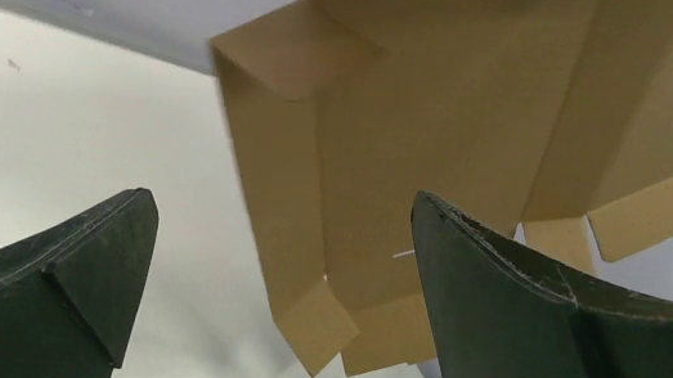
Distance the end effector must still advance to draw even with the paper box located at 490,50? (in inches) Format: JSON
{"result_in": 4.5}
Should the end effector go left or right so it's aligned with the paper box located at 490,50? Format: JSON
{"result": "right"}
